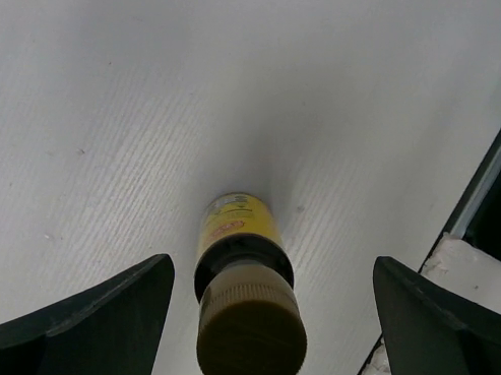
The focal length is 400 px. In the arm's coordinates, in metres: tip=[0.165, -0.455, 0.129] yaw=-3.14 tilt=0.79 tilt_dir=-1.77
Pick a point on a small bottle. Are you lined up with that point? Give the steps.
Small bottle: at (252, 340)
Spot straight below the gripper: (273, 262)
Error right in the image ≈ -0.013 m
Error up in the image ≈ -0.009 m
Image right, in the arm's axes = (cos(yaw), sin(yaw)) = (cos(-3.14), sin(-3.14)) = (-1.000, -0.002)
Image up, in the arm's axes = (-sin(yaw), cos(yaw)) = (0.002, -1.000)
Move = error right × image right + error up × image up = -0.013 × (-1.000, -0.002) + (-0.009) × (0.002, -1.000) = (0.013, 0.009) m
Goal = tip + move = (0.165, -0.455) + (0.013, 0.009) = (0.178, -0.446) m
Distance to move = √(0.013² + 0.009²) = 0.016 m
Lined up (within 0.02 m)? 0.016 < 0.02, so yes
